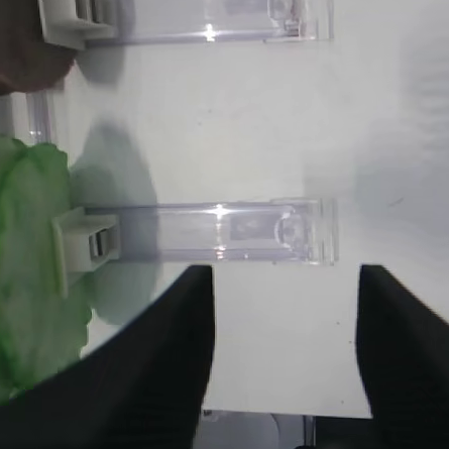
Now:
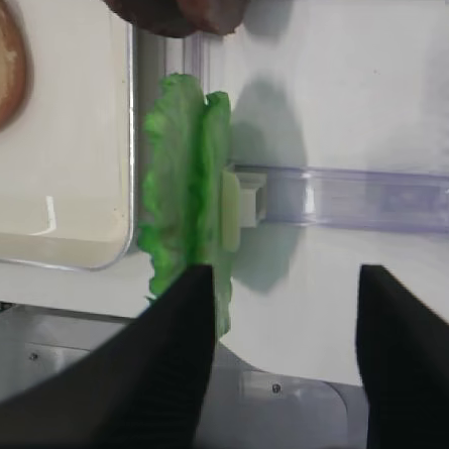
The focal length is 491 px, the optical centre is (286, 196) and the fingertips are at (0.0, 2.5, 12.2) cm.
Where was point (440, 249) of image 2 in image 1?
[291, 274]
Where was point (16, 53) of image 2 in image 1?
out of view
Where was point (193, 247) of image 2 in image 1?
out of view
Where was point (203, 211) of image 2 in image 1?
out of view
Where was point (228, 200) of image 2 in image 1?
[57, 247]
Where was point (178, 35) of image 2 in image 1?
out of view
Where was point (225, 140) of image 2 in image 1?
[54, 189]
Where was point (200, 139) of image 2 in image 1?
out of view
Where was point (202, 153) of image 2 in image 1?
out of view
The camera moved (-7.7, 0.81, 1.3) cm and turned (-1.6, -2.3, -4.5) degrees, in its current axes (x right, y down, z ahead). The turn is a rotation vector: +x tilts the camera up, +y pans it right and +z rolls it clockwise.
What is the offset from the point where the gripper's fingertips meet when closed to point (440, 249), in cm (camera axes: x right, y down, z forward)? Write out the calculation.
Same point in image 1: (291, 274)
Lens distortion: small
With the camera's turn undone = (291, 274) rotated by (1.6, 2.3, 4.5) degrees = (305, 261)
Disparity in x = 305 − 440 = -135 px
Pixels from centre = 305 − 286 = 19 px
Depth = (focal length × move right − pixels from centre × move ahead) ÷ disparity = (491 × (-7.7) − 19 × 1.3) ÷ (-135) = (-3780.7 − 24.7) ÷ (-135) = -3805.4 ÷ (-135) = 28.2 cm
Right of the camera = (x − centre x) × depth ÷ focal length = (440 − 286) × 28.2 ÷ 491 = 8.8 cm
Down from the camera = (y − centre y) × depth ÷ focal length = (249 − 196) × 28.2 ÷ 491 = 3.0 cm
From the fingertips = (right, down, depth) − fingertips = (8.8, 3.0, 28.2) − (0.0, 2.5, 12.2) = (8.8, 0.5, 16.0) cm
Between the fingers? no
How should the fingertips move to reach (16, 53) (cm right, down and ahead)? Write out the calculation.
Same point in image 1: out of view, so can't triangulate
Estimated depth ≈ 28.6 cm
Right of the camera ≈ -15.5 cm
Down from the camera ≈ -8.2 cm
From the fingertips = (right, down, depth) − fingertips = (-15.5, -8.2, 28.6) − (0.0, 2.5, 12.2) = (-15.5, -10.7, 16.4) cm
Between the fingers? no
